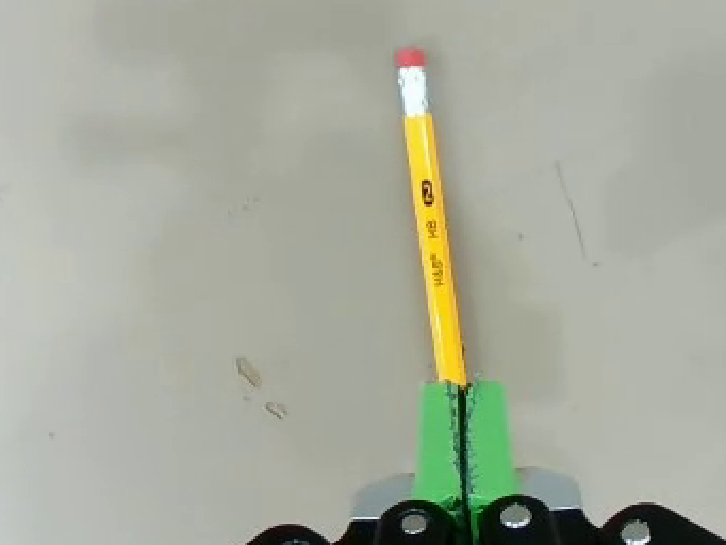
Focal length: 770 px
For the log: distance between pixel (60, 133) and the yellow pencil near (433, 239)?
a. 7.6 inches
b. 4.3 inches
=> b
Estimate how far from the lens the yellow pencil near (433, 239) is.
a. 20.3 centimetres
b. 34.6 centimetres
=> a
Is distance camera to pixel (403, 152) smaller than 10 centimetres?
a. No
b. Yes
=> a
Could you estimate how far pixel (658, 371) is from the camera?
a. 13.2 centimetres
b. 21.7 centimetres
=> b
